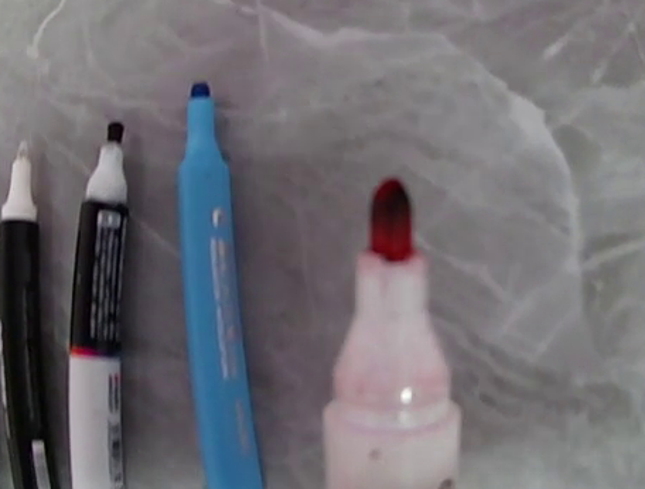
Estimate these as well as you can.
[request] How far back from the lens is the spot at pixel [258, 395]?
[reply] I'd say 16.0 cm.
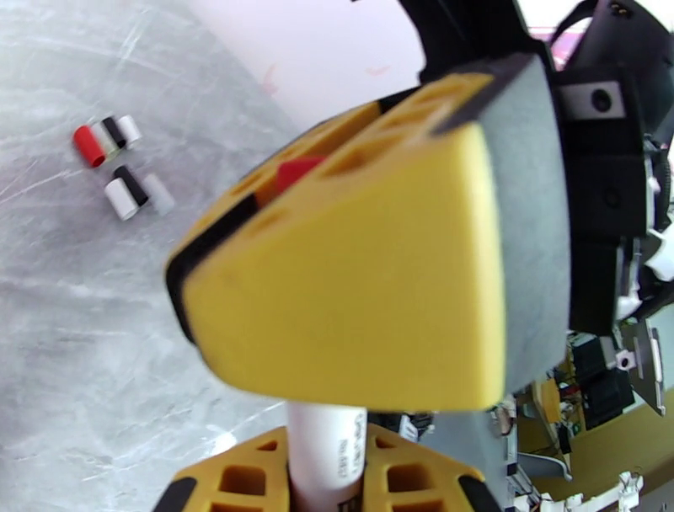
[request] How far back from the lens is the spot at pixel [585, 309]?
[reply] I'd say 6.8 cm.
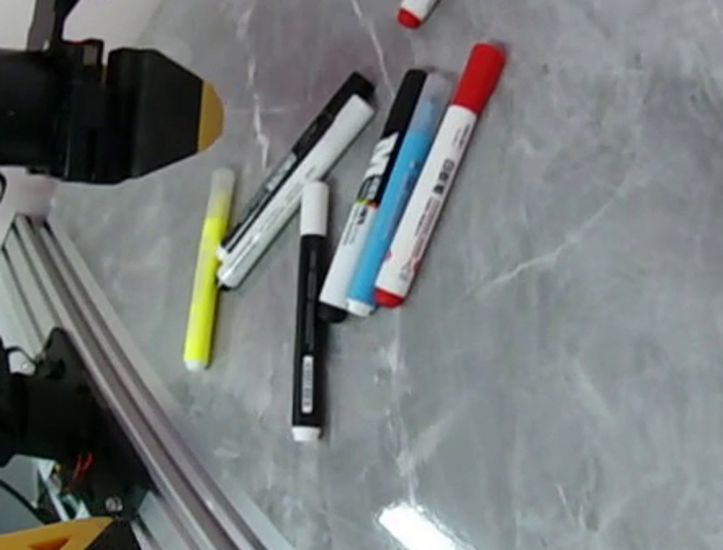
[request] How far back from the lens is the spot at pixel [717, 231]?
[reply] I'd say 26.3 cm.
